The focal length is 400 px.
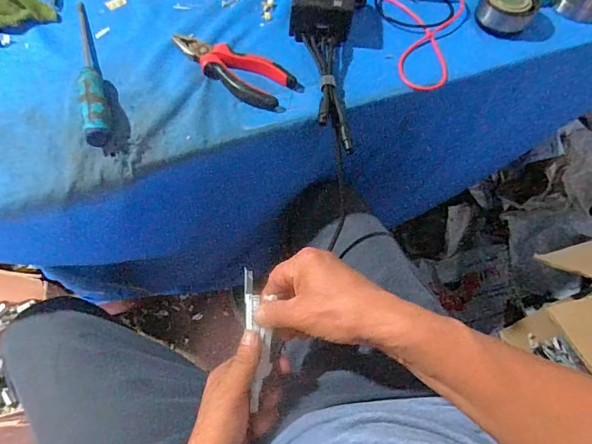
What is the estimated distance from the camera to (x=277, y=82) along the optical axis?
0.46 metres

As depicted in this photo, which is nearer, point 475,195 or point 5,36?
point 5,36

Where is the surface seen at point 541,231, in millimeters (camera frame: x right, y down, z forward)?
(527, 21, 909)

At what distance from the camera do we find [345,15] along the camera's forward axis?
47.3 cm

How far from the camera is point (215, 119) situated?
1.431 feet

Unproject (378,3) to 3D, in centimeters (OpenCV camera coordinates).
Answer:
(10.7, -28.7, 53.6)

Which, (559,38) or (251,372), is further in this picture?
(559,38)

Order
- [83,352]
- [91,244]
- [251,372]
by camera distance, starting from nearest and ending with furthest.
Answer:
[251,372], [83,352], [91,244]

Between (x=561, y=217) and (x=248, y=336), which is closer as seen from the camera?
(x=248, y=336)

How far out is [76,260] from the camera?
506 millimetres

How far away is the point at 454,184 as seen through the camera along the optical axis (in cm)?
90.8

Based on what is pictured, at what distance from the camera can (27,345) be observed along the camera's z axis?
43.3 centimetres

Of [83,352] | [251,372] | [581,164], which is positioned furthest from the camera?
[581,164]

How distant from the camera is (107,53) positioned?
1.538 feet

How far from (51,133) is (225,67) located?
0.666 feet

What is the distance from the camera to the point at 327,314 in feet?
1.04

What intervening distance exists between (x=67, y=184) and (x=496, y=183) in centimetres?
84.2

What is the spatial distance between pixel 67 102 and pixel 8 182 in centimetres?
11.1

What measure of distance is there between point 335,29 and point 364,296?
0.32m

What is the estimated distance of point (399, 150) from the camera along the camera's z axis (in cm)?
85.8

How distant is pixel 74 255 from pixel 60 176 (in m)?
0.15

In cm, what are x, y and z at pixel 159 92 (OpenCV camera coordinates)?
(-15.5, -14.7, 44.5)

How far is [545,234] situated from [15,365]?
0.98 metres
